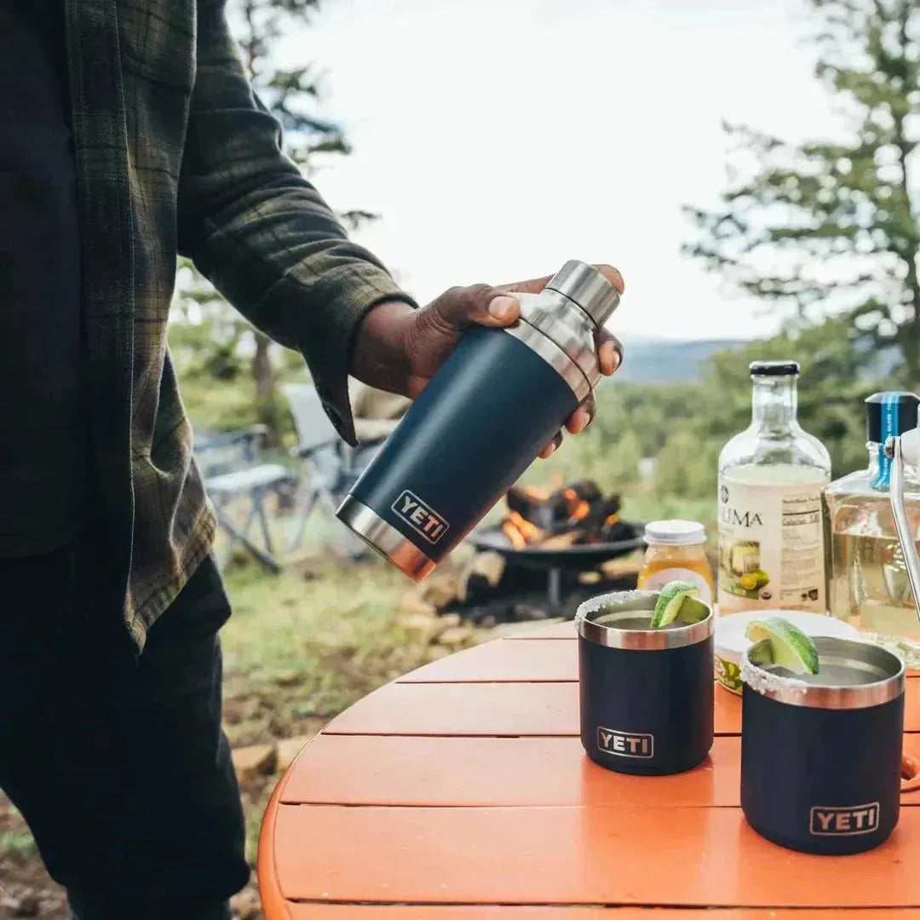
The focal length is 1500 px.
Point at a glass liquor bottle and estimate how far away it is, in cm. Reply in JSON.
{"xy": [772, 503], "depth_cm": 113.3}
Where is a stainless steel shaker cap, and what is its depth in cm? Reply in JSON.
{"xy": [586, 290], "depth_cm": 95.2}
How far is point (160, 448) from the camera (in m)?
1.134
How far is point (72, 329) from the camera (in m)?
1.022
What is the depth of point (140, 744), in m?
1.139
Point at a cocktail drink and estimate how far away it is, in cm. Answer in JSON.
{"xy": [823, 747], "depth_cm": 84.2}
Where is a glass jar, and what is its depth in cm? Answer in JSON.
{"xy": [676, 556], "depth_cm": 117.4}
